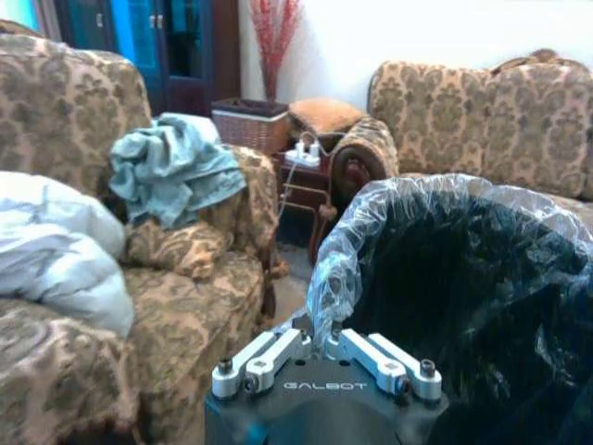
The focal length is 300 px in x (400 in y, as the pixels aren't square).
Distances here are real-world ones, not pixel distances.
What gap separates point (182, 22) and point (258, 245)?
5.688ft

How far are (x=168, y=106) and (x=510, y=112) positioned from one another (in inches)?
95.97

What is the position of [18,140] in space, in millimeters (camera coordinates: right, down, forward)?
(-845, -185, 900)

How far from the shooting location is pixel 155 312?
2.899 feet

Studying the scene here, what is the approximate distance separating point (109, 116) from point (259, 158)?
60.0cm

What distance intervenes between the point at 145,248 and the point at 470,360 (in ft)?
3.46

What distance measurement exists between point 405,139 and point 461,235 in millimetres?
1877

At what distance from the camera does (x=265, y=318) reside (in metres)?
1.31

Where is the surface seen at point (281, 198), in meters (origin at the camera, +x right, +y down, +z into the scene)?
(-0.119, -0.114, 1.873)

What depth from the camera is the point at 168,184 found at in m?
1.08

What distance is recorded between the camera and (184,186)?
1.09 metres

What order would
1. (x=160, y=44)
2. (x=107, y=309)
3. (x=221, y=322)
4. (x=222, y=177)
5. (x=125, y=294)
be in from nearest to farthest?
1. (x=107, y=309)
2. (x=125, y=294)
3. (x=221, y=322)
4. (x=222, y=177)
5. (x=160, y=44)

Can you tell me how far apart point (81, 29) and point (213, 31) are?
1264 millimetres

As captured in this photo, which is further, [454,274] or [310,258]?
[310,258]

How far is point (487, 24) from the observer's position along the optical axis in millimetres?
1993

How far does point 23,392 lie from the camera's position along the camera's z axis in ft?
1.45

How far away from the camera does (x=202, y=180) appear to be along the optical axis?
1.13 metres

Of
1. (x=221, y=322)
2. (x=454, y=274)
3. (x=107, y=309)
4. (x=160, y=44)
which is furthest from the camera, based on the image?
(x=160, y=44)

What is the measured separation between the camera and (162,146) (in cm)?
106.3

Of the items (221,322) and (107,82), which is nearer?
(221,322)

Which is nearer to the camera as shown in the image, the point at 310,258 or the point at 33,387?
the point at 33,387

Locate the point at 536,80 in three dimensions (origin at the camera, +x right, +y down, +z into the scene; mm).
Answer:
(1398, -633, 1774)

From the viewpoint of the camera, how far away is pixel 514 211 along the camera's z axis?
240mm
